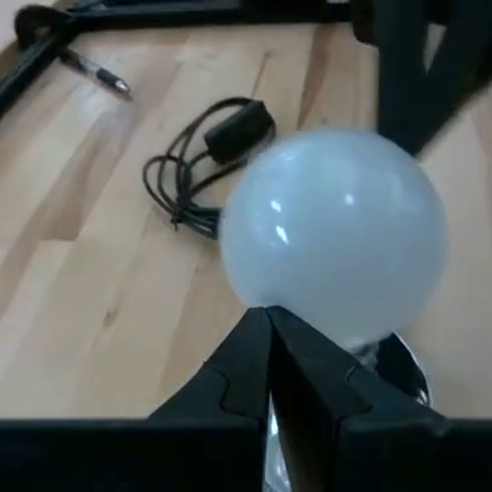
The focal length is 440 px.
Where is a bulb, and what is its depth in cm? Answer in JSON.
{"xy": [332, 227], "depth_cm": 10.9}
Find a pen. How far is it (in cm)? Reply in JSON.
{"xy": [78, 62], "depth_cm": 47.5}
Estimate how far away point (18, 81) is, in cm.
45.0
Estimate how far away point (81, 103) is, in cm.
42.7
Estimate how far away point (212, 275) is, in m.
0.27
